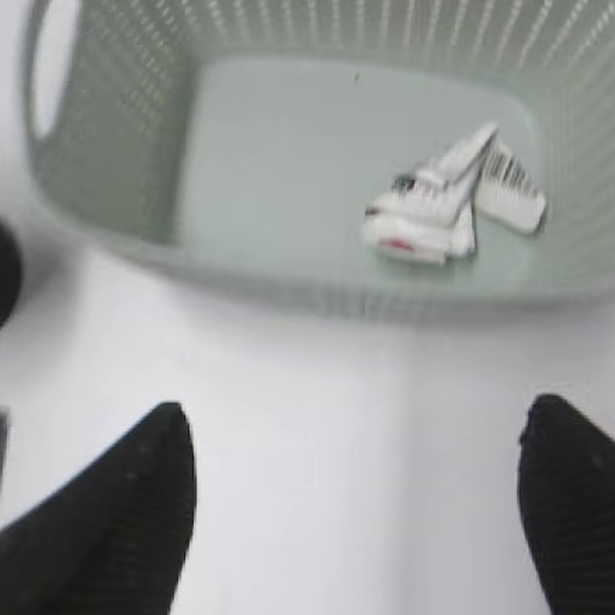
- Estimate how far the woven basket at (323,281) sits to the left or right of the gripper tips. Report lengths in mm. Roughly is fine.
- Left: 10mm.
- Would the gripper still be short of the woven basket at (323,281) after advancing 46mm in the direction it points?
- Yes.
